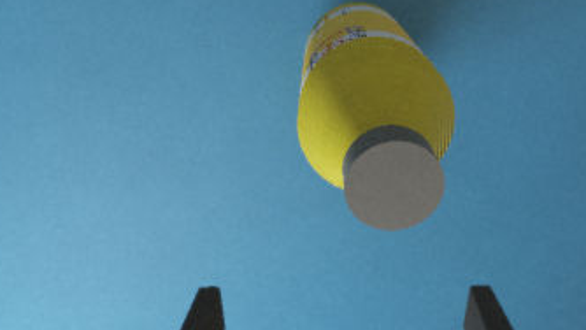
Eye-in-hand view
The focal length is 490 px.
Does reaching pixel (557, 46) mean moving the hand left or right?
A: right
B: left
A

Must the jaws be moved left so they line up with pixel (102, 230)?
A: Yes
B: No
A

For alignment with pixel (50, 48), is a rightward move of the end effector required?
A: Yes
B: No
B

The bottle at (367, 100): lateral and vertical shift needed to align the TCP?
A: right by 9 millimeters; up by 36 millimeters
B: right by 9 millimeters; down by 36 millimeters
A

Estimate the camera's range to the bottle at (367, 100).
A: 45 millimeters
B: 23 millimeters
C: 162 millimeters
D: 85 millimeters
C

